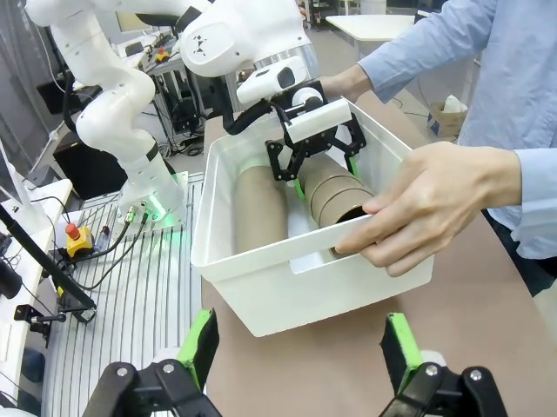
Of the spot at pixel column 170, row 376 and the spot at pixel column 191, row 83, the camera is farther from the spot at pixel column 191, row 83.
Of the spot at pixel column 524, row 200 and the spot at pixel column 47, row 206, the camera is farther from the spot at pixel column 47, row 206.
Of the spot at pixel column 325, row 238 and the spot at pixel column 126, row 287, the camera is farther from the spot at pixel column 126, row 287.
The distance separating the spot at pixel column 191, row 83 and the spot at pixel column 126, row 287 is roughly 193.1 centimeters.
